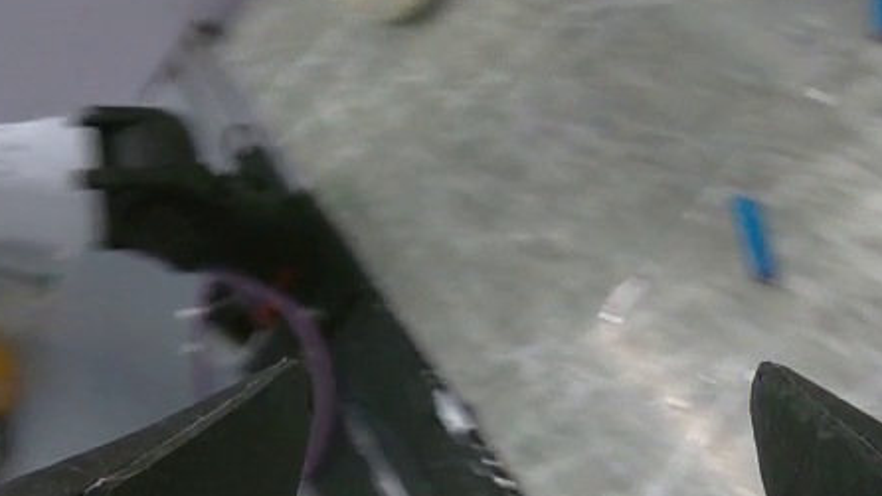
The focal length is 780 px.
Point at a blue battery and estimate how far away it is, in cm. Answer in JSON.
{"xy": [750, 220], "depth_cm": 38.2}
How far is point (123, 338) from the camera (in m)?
0.680
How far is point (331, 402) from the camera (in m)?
0.512
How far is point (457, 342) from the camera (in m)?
0.472
